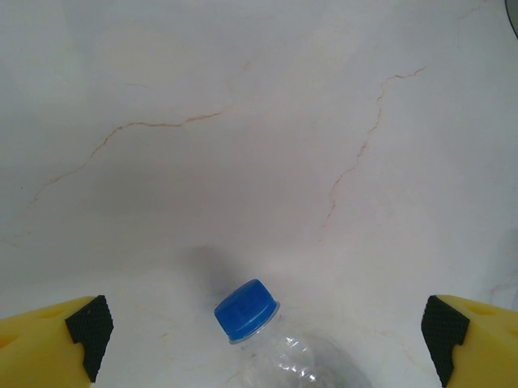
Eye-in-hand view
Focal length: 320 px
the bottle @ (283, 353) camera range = 0.195 m
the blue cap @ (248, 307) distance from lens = 0.156 m
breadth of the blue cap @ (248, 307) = 0.028 m
